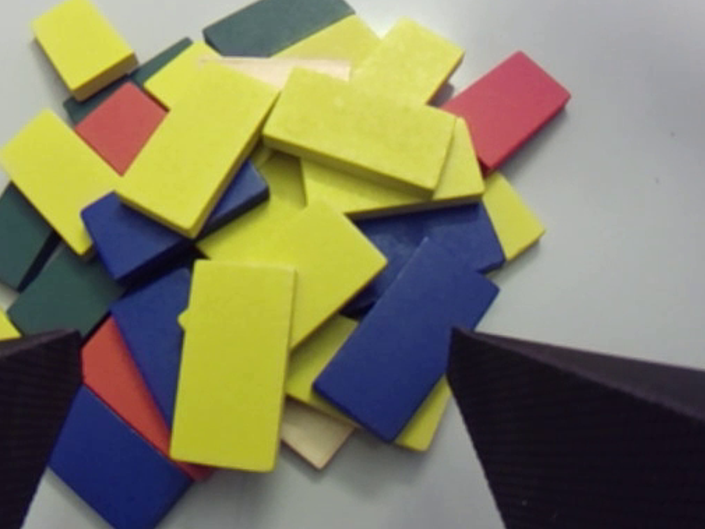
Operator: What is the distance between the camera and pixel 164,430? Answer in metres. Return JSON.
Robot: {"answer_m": 0.135}
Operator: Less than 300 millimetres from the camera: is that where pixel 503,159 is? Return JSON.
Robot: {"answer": true}
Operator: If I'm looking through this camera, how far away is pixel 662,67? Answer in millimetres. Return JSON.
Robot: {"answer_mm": 185}
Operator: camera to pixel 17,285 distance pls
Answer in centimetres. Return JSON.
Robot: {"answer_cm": 14.5}
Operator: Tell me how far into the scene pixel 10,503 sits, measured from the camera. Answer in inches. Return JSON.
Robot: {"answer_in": 3.1}
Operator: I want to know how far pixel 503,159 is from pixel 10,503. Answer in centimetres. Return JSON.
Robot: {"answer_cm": 13.6}
